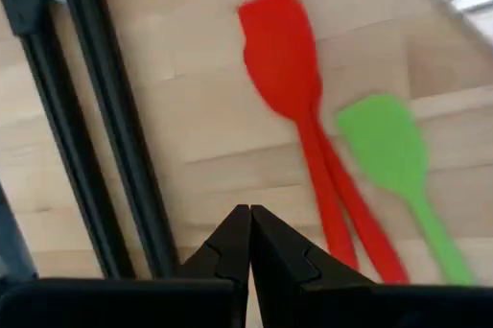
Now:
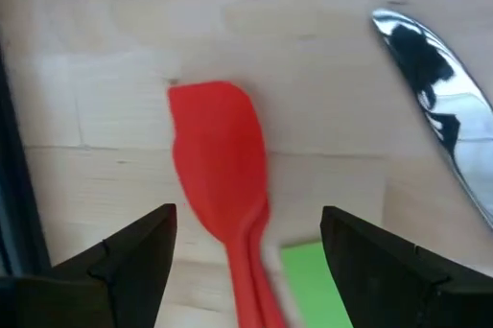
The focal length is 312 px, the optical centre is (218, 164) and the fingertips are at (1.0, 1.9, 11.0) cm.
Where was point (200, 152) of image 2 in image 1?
[264, 50]
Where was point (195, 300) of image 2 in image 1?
[274, 181]
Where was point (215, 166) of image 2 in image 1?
[276, 58]
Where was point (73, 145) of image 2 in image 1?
[168, 78]
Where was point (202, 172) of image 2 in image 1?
[267, 66]
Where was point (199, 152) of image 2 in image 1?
[263, 51]
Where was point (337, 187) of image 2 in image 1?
[366, 52]
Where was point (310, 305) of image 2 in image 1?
[365, 154]
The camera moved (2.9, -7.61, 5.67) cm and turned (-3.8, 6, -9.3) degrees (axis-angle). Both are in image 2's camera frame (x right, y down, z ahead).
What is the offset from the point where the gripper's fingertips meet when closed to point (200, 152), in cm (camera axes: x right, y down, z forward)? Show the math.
In image 1: (264, 50)
Lens distortion: small
Without the rotation = (264, 50) rotated by (3.8, -6, 9.3) degrees = (252, 34)
Disparity in y = 34 − 152 = -118 px
Pixels from centre = 34 − 164 = -130 px
Depth = (focal length × move down − pixels from centre × move ahead) ÷ disparity = (312 × (-7.61) − (-130) × 5.67) ÷ (-118) = (-2374.32 − (-737.1)) ÷ (-118) = -1637.22 ÷ (-118) = 13.9 cm
Right of the camera = (x − centre x) × depth ÷ focal length = (200 − 218) × 13.9 ÷ 312 = -0.8 cm
Down from the camera = (y − centre y) × depth ÷ focal length = (152 − 164) × 13.9 ÷ 312 = -0.5 cm
From the fingertips = (right, down, depth) − fingertips = (-0.8, -0.5, 13.9) − (1.0, 1.9, 11.0) = (-1.8, -2.4, 2.9) cm
Between the fingers? no
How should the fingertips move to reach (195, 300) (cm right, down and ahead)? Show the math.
In image 1: (274, 181)
Lens distortion: small
Without the rotation = (274, 181) rotated by (3.8, -6, 9.3) degrees = (239, 166)
Disparity in y = 166 − 300 = -134 px
Pixels from centre = 166 − 164 = 2 px
Depth = (focal length × move down − pixels from centre × move ahead) ÷ disparity = (312 × (-7.61) − 2 × 5.67) ÷ (-134) = (-2374.32 − 11.34) ÷ (-134) = -2385.66 ÷ (-134) = 17.8 cm
Right of the camera = (x − centre x) × depth ÷ focal length = (195 − 218) × 17.8 ÷ 312 = -1.3 cm
Down from the camera = (y − centre y) × depth ÷ focal length = (300 − 164) × 17.8 ÷ 312 = 7.8 cm
From the fingertips = (right, down, depth) − fingertips = (-1.3, 7.8, 17.8) − (1.0, 1.9, 11.0) = (-2.3, 5.9, 6.8) cm
Between the fingers? no
